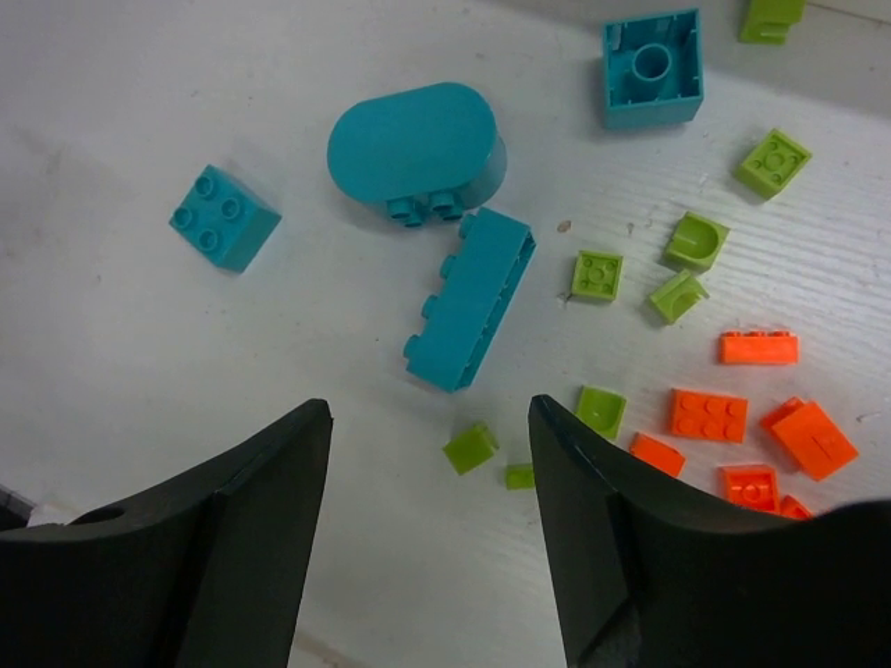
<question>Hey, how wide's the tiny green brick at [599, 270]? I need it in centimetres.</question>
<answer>1.6 centimetres</answer>
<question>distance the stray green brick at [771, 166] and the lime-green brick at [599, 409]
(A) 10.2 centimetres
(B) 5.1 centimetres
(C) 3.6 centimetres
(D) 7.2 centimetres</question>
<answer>A</answer>
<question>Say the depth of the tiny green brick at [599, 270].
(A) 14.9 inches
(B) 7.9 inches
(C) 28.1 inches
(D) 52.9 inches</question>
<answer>B</answer>
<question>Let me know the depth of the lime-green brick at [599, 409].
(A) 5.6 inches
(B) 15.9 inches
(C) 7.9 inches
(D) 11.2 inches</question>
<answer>C</answer>
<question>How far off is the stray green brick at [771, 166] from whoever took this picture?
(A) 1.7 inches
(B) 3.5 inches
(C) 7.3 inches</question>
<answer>C</answer>
